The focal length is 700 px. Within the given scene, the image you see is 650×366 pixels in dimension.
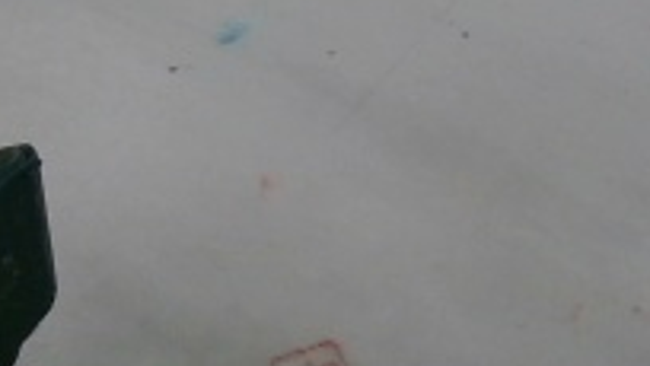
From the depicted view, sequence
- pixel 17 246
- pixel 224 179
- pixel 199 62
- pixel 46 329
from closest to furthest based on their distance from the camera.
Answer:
pixel 17 246
pixel 46 329
pixel 224 179
pixel 199 62

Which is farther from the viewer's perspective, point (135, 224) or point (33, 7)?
point (33, 7)

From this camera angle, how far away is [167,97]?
184 millimetres

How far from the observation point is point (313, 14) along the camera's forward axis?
0.22 metres

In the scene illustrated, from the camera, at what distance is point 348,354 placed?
5.45 inches

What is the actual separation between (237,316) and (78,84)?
8.3 centimetres

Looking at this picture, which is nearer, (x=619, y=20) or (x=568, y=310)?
(x=568, y=310)

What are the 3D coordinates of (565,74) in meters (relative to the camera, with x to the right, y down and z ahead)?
(0.073, -0.033, 0.207)

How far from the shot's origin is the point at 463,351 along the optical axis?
5.56 inches

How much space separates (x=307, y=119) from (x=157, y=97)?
0.04 metres

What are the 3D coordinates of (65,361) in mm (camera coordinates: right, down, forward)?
(-49, 33, 132)

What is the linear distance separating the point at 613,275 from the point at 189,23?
0.14 m

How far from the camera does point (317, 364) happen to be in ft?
0.45

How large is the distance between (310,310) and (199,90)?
7.3 centimetres

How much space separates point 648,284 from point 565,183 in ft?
0.11

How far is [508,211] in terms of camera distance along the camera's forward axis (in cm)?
16.8

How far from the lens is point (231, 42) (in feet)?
0.66

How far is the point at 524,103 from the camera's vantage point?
0.20 metres

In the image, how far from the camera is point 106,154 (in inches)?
6.60

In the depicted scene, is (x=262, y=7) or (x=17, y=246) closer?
(x=17, y=246)

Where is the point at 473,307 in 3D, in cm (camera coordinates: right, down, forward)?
(3.1, 2.6, 14.9)

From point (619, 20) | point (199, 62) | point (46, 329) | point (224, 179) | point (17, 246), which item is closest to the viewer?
point (17, 246)
